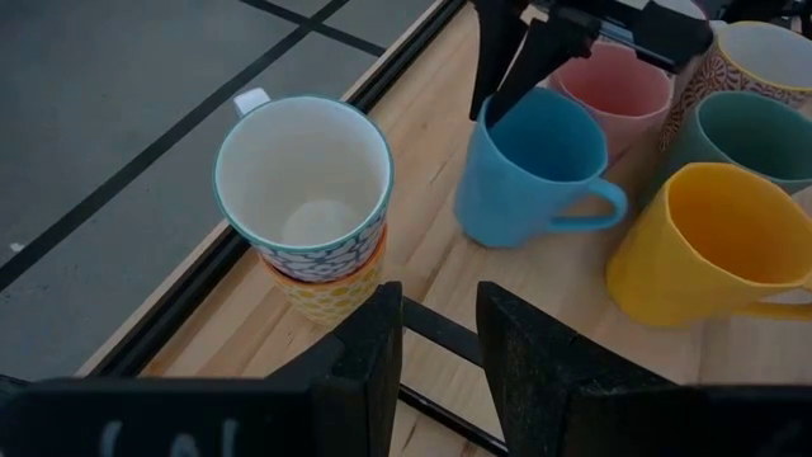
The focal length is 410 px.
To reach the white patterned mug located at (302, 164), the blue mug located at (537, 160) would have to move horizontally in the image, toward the left.
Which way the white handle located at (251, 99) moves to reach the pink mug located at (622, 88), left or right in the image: right.
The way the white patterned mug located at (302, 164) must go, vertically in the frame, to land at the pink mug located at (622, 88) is up.
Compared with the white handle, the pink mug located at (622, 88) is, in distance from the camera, farther.
